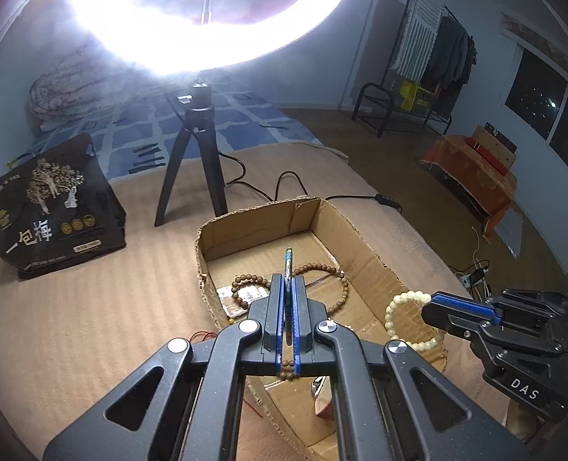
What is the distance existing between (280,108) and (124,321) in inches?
71.29

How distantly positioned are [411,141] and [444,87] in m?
0.67

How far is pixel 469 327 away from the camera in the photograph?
0.09 m

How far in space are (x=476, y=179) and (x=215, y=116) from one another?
5.030 ft

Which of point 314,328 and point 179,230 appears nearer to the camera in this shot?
point 314,328

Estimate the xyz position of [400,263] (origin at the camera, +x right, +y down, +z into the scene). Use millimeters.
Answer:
(183, 53, 322)

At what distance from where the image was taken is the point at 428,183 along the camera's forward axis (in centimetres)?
126.0

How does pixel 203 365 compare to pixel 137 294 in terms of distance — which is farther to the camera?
pixel 137 294

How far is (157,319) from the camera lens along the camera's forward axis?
0.21 m

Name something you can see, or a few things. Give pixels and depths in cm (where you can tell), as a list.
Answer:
- open cardboard box (362,246): 25.6 cm
- ring light (208,32)

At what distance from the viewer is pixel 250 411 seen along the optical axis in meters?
0.17

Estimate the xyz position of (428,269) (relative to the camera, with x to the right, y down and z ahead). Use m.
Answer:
(0.244, 0.068, 0.324)

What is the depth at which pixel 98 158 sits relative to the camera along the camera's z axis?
389mm

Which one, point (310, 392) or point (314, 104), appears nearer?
point (310, 392)

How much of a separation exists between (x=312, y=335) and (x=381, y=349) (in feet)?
0.09

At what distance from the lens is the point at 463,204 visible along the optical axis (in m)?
1.20

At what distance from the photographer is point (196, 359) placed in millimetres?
66

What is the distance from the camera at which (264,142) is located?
1.691 feet
